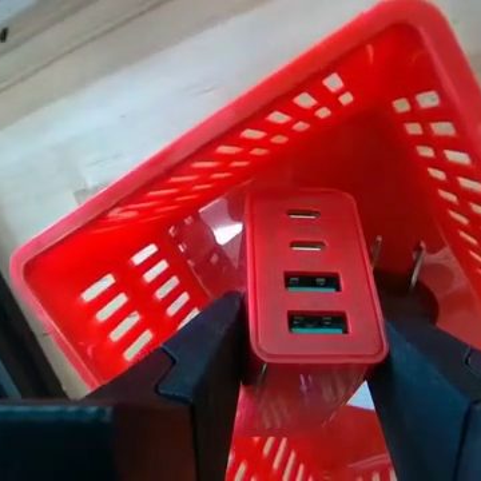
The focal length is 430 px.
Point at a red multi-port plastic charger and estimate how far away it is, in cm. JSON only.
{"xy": [313, 279], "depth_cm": 9.2}
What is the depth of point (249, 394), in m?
0.09
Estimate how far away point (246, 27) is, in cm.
13.3
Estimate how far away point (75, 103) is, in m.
0.15
